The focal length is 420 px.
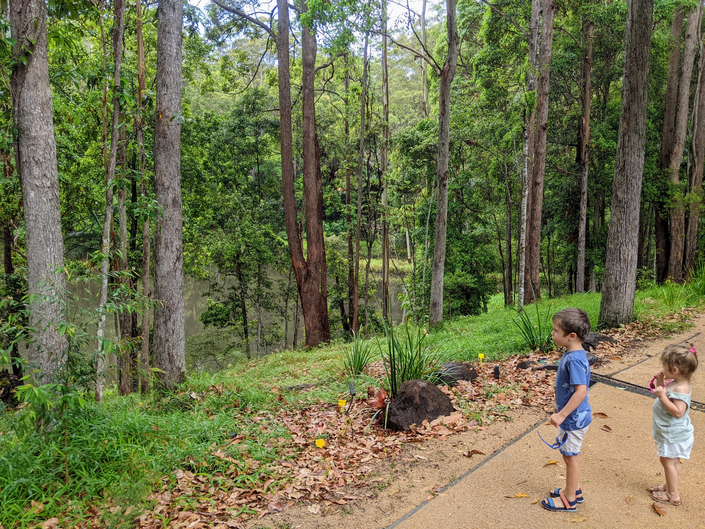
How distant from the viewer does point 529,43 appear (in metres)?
11.1

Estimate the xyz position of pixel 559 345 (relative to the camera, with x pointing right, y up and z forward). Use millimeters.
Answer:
(1472, -574, 2984)

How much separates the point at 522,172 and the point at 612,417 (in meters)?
9.77

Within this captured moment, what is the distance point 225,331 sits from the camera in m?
18.9

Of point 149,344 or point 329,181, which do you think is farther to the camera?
point 329,181

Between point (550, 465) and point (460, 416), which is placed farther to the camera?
point (460, 416)

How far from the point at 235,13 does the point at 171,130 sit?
267 inches

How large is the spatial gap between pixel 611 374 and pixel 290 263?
14659 millimetres

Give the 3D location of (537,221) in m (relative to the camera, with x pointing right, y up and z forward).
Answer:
(5.53, 1.30, 12.56)

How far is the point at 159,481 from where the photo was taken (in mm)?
3242

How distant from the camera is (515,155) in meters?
15.1

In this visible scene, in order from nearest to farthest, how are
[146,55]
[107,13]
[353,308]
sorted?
1. [107,13]
2. [146,55]
3. [353,308]

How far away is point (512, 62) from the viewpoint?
14.1 meters

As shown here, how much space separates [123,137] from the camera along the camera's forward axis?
20.4 ft

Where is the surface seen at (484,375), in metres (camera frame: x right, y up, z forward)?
(1.68, -1.42, 5.36)

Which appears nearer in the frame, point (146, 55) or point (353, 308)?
point (146, 55)

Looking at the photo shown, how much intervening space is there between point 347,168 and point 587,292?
9.05 metres

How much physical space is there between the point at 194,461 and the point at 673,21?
15904mm

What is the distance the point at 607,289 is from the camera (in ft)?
23.2

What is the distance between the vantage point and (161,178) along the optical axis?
6.07m

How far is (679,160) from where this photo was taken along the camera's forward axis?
11.7m

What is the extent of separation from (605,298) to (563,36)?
12.6m

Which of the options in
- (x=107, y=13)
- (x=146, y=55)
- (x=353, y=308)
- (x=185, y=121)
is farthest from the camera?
(x=353, y=308)
